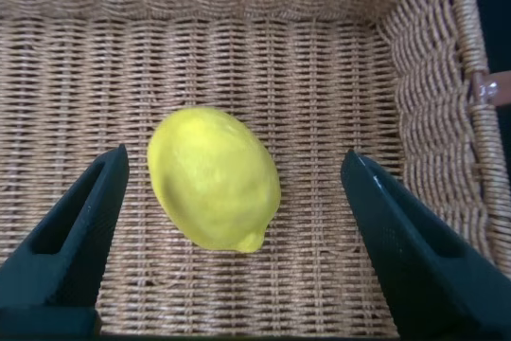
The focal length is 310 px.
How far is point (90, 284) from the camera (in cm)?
8.9
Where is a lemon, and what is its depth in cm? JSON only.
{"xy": [215, 178], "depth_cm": 14.3}
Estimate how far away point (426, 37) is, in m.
0.188
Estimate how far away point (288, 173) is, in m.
0.208
